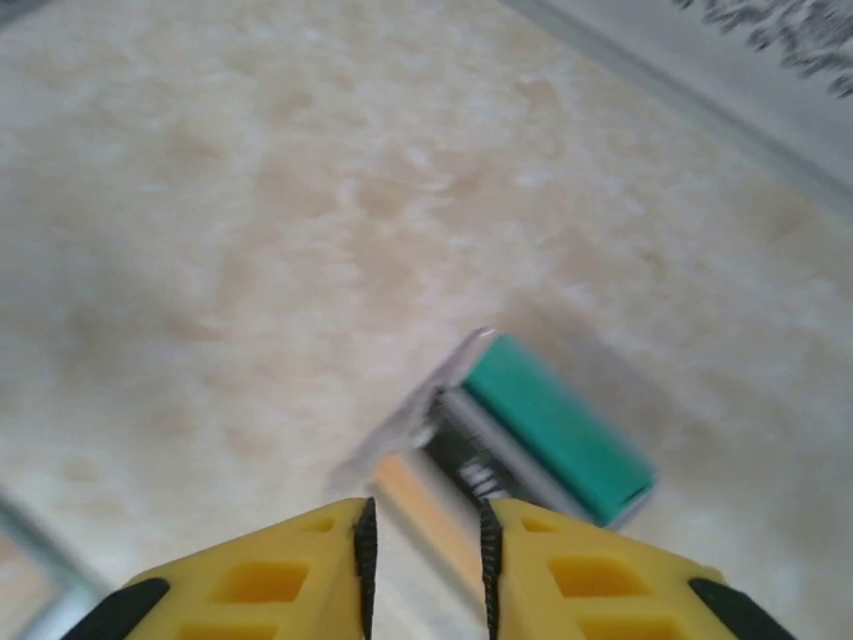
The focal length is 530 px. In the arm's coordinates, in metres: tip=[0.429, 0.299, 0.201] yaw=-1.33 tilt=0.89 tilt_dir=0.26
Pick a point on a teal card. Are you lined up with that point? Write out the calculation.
Teal card: at (559, 430)
Spot straight below the gripper: (436, 551)
Error right in the image: about 0.052 m
Error up in the image: about 0.046 m
Image right, in the arm's axes = (cos(yaw), sin(yaw)) = (cos(-1.33), sin(-1.33)) = (0.238, -0.971)
Image up, in the arm's axes = (-sin(yaw), cos(yaw)) = (0.971, 0.238)
Move = error right * image right + error up * image up = 0.052 * (0.238, -0.971) + 0.046 * (0.971, 0.238) = (0.057, -0.040) m
New position = tip + move = (0.429, 0.299) + (0.057, -0.040) = (0.486, 0.259) m
Length of the move = sqrt(0.057^2 + (-0.040)^2) = 0.070 m
Lined up (within 0.02 m)? 0.070 >= 0.02, so no
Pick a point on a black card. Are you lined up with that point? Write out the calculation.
Black card: at (467, 459)
Spot straight below the gripper: (436, 551)
Error right in the image: about 0.014 m
Error up in the image: about 0.038 m
Image right, in the arm's axes = (cos(yaw), sin(yaw)) = (cos(-1.33), sin(-1.33)) = (0.238, -0.971)
Image up, in the arm's axes = (-sin(yaw), cos(yaw)) = (0.971, 0.238)
Move = error right * image right + error up * image up = 0.014 * (0.238, -0.971) + 0.038 * (0.971, 0.238) = (0.040, -0.005) m
New position = tip + move = (0.429, 0.299) + (0.040, -0.005) = (0.469, 0.294) m
Length of the move = sqrt(0.040^2 + (-0.005)^2) = 0.040 m
Lined up (within 0.02 m)? 0.040 >= 0.02, so no
